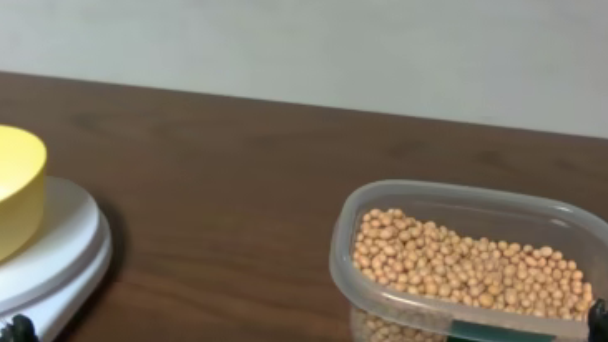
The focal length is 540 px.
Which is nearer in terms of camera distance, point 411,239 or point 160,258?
point 411,239

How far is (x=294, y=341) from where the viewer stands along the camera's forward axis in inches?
12.36

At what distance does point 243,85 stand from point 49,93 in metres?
0.22

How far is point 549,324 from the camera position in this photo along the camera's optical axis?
242mm

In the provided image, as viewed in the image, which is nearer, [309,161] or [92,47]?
[309,161]

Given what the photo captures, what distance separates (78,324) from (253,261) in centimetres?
11.7

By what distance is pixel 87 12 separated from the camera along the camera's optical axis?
1.994 feet

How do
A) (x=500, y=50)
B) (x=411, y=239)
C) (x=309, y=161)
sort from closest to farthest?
(x=411, y=239) < (x=309, y=161) < (x=500, y=50)

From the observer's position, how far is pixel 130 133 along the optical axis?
1.764ft

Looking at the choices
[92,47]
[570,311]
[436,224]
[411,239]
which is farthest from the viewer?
[92,47]

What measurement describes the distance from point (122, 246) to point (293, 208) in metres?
0.13

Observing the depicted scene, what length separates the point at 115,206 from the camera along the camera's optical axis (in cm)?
42.7

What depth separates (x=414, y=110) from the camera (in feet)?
1.94

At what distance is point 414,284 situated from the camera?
0.27m

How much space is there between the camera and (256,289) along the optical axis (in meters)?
0.35

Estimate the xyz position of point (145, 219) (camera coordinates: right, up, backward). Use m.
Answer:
(-0.122, -0.038, -0.413)

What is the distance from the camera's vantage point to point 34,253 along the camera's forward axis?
1.026 feet

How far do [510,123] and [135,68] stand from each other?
0.43m

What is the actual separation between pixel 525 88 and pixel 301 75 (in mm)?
236

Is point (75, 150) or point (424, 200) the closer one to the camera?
point (424, 200)

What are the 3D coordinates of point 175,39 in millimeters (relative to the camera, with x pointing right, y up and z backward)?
(-144, 147, -603)

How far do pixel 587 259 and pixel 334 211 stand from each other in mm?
187

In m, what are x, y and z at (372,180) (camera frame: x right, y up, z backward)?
(0.061, -0.008, -0.476)
